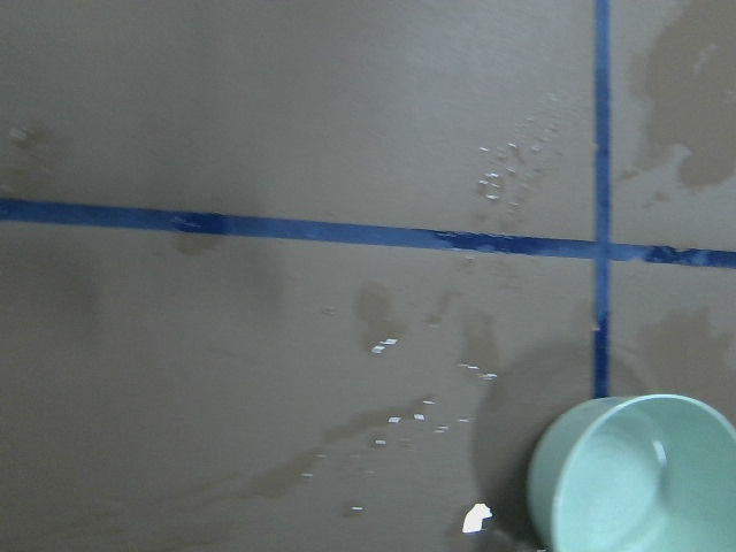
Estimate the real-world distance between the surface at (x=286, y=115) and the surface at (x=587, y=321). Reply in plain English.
They're about 20.2 centimeters apart.
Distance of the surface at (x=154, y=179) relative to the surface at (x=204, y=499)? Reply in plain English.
Roughly 15.8 centimeters in a straight line.
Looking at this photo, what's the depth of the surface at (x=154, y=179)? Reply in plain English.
I'd estimate 25.9 centimeters.
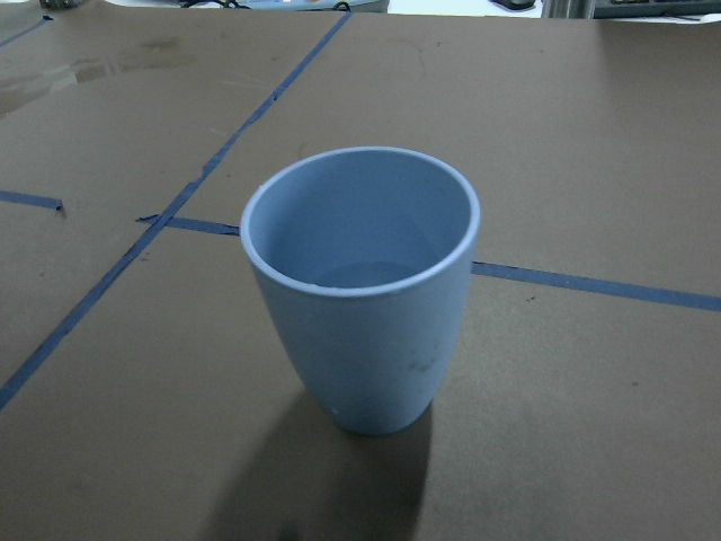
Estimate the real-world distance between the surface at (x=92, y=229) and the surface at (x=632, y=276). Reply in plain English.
They're about 33.8 centimeters apart.
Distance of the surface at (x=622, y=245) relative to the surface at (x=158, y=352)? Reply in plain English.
Roughly 26.6 centimeters in a straight line.
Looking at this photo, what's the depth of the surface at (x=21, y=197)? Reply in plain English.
I'd estimate 38.6 centimeters.
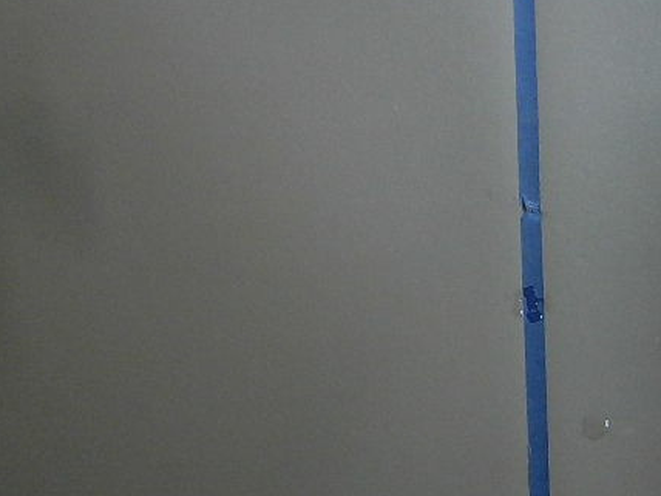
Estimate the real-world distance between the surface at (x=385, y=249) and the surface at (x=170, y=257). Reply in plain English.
They're about 10.2 centimeters apart.
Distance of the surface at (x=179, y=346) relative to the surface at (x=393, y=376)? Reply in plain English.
Roughly 10.3 centimeters in a straight line.
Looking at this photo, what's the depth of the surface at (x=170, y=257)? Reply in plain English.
I'd estimate 34.8 centimeters.
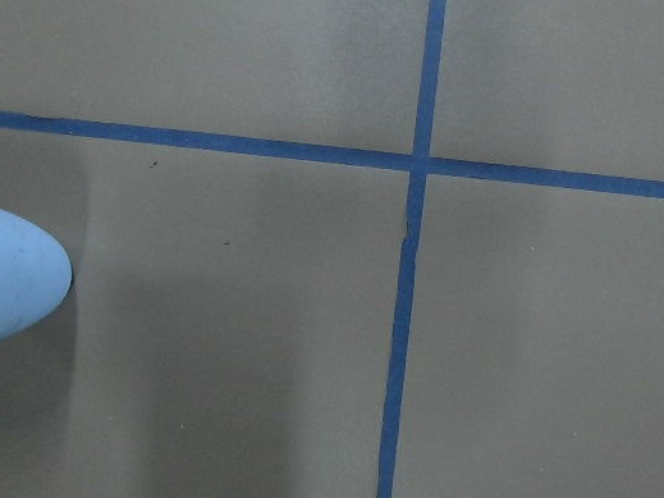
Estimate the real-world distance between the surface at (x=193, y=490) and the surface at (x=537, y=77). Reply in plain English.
They're about 32.3 centimeters apart.
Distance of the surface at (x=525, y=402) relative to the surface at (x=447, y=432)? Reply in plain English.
Roughly 5.0 centimeters in a straight line.
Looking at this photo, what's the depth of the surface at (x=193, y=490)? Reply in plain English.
I'd estimate 35.4 centimeters.
